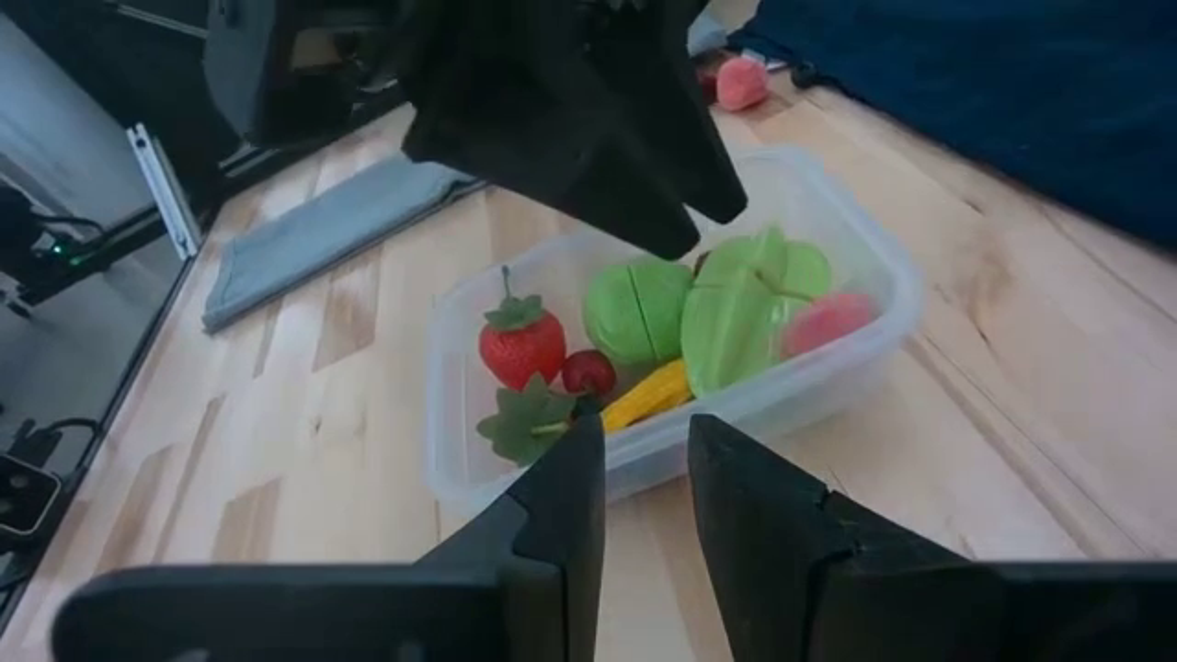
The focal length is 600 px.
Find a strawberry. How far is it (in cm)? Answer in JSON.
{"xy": [521, 339], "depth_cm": 23.9}
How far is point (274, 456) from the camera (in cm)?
33.4
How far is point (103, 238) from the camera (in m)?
0.718
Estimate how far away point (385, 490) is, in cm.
28.2
